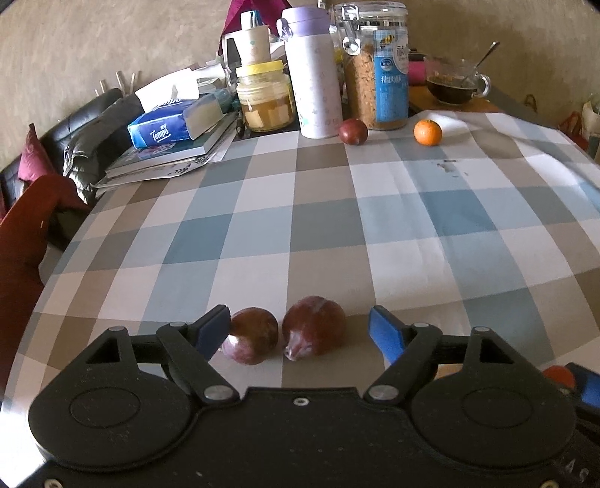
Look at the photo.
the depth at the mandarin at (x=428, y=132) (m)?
I'd estimate 0.312 meters.
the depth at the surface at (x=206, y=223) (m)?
I'd estimate 0.284 meters.
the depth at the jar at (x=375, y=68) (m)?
I'd estimate 0.301 meters.
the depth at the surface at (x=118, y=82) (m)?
I'd estimate 1.226 meters.
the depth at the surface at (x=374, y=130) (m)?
I'd estimate 0.374 meters.
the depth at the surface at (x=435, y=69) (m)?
I'd estimate 0.352 meters.
